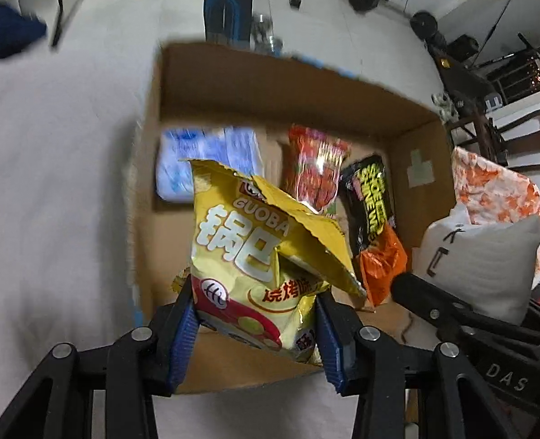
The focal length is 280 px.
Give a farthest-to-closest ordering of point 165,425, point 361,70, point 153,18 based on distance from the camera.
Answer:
point 361,70 > point 153,18 > point 165,425

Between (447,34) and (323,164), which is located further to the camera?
(447,34)

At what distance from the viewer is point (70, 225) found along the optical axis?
201 mm

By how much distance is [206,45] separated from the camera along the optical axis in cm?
15.8

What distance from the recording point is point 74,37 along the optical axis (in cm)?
43.1

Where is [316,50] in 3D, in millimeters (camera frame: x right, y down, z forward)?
(268, -916, 1285)

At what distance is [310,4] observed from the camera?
133.6 cm

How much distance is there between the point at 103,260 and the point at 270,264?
18.8cm

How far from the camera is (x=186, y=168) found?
0.715 feet

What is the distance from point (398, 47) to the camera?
1664 mm

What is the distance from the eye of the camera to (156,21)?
1.738 feet

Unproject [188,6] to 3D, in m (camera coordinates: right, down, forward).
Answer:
(-0.217, -0.590, 0.570)

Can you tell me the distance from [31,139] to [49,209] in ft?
0.248

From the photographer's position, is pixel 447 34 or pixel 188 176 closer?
pixel 188 176

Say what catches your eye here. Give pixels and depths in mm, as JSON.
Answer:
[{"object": "yellow snack bag", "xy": [251, 253], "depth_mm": 99}, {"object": "open cardboard box", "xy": [297, 81], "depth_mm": 214}]

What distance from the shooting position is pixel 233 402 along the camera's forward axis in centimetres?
24.1

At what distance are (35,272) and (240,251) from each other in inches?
8.79

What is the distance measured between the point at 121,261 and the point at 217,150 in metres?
0.132
